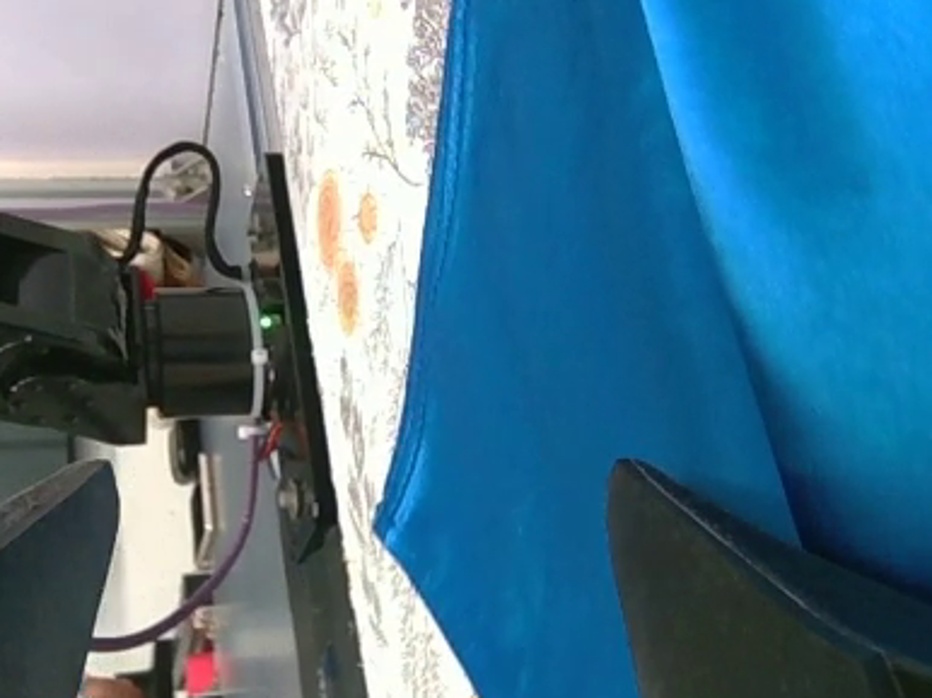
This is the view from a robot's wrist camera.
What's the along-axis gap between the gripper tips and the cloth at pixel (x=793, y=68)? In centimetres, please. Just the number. 2.5
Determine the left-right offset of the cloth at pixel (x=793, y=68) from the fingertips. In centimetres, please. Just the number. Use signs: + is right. 5.6
